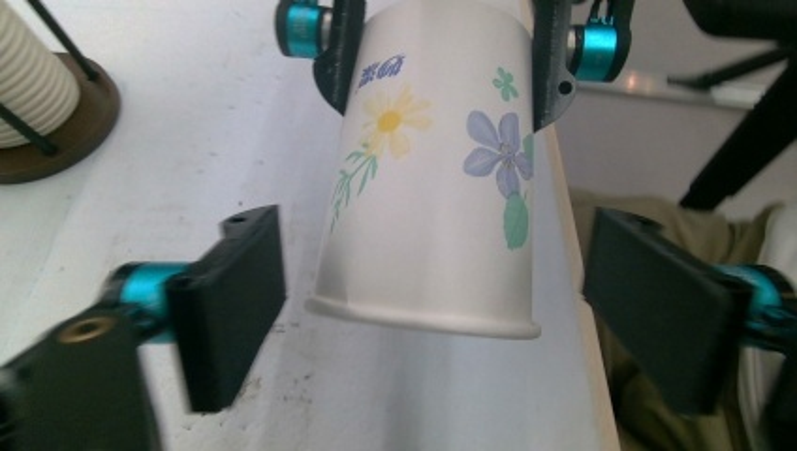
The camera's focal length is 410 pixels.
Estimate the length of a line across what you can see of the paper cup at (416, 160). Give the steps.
Actual size ≈ 5.1 cm
Edge pixels: (341, 151), (531, 175)
Apparent size = √((531 - 341)² + (175 - 151)²) = 192 px
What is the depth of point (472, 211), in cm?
9.6
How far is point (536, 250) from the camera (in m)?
0.243
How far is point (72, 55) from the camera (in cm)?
26.3
